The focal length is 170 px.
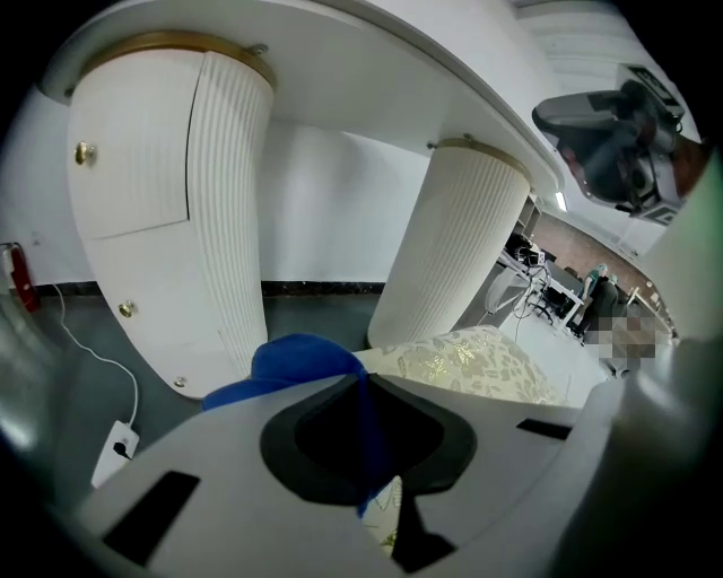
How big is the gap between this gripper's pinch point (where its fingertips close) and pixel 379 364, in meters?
0.030

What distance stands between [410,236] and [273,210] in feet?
1.639

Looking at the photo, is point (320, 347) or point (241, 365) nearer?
point (320, 347)

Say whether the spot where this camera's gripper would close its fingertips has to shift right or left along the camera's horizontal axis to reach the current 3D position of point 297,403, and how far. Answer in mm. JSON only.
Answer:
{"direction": "left", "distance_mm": 37}

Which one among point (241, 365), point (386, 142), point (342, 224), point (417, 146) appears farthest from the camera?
point (342, 224)

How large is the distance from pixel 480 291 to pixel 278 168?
3.913 ft

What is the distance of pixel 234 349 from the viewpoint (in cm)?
33.9

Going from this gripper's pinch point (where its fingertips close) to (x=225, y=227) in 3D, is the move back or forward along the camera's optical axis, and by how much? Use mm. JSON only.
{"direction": "forward", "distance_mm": 113}

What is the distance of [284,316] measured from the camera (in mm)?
694

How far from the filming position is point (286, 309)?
0.728m

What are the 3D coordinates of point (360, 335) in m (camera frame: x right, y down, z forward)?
(0.004, 0.194, 0.727)

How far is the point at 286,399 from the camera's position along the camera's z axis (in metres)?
0.074

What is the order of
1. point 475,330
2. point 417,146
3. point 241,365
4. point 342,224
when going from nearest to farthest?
1. point 475,330
2. point 241,365
3. point 417,146
4. point 342,224

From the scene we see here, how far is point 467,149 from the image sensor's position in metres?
0.267

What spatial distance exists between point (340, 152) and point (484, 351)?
717mm

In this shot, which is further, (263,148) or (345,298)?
(345,298)

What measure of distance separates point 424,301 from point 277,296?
659mm

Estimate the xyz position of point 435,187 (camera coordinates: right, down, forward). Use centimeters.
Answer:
(18.1, -24.8, 35.3)

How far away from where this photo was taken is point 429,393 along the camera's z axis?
79 millimetres

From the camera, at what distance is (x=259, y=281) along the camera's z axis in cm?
42.9

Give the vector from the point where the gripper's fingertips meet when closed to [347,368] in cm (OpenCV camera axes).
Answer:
(-1.6, -0.1, 0.0)

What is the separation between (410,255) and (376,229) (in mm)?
381

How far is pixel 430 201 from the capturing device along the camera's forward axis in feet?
1.217

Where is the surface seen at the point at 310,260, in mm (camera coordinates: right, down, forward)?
(-223, -140, 742)

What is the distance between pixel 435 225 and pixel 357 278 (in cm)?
57.0

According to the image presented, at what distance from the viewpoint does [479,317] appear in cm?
92.6
